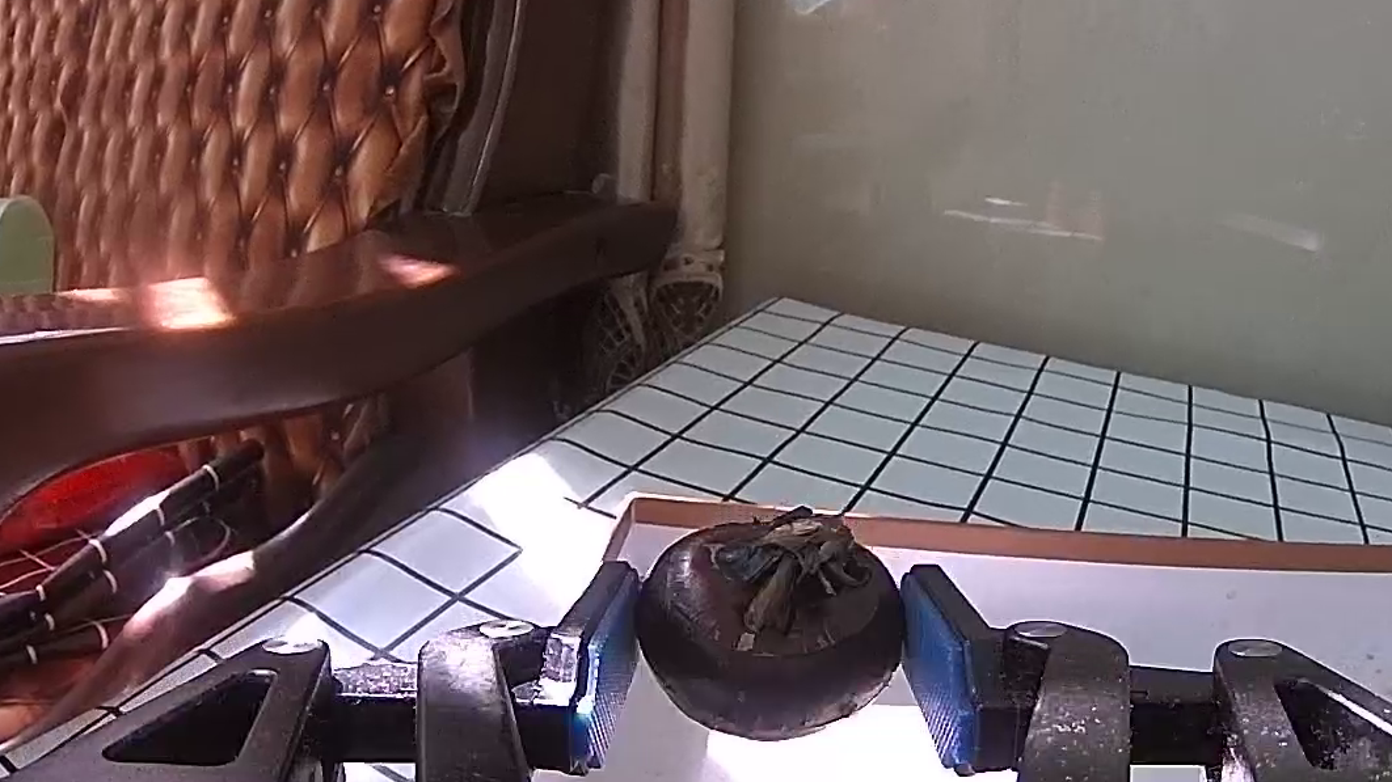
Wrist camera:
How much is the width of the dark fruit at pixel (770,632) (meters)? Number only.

0.037

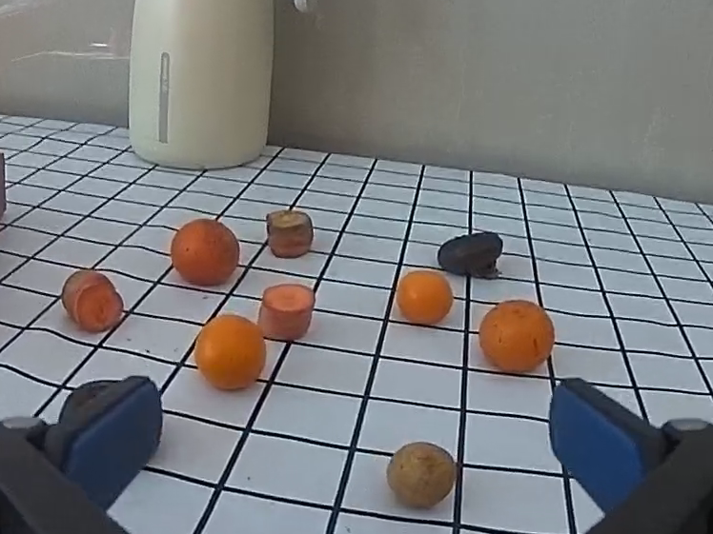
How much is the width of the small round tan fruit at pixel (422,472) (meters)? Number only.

0.026

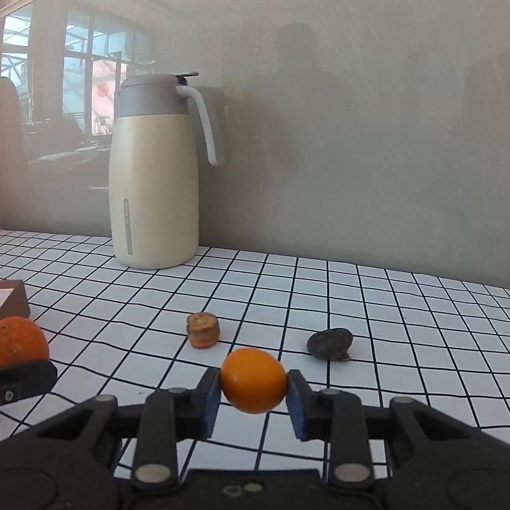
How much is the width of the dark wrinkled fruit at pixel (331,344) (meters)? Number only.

0.029

